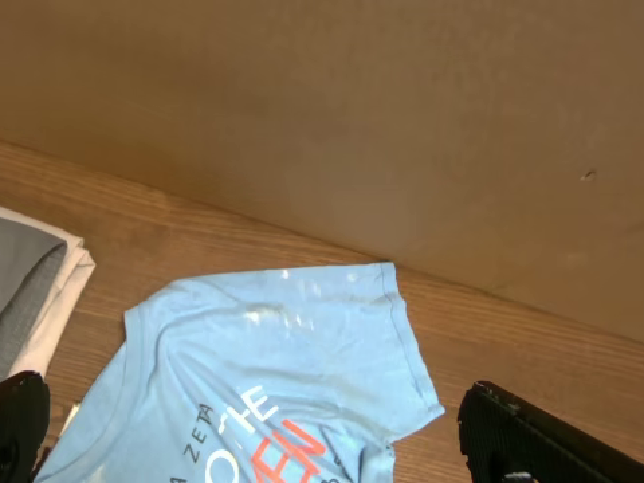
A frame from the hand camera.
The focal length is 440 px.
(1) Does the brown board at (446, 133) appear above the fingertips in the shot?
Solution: Yes.
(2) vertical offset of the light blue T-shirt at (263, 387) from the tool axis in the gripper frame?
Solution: It's 258 mm down in the gripper's frame.
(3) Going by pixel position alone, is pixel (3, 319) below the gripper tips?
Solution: No.
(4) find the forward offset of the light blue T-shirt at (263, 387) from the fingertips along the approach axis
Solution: The light blue T-shirt at (263, 387): 266 mm.
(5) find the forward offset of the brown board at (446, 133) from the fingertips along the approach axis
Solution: The brown board at (446, 133): 282 mm.
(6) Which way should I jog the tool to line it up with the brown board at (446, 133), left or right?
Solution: Right, judging by the image.
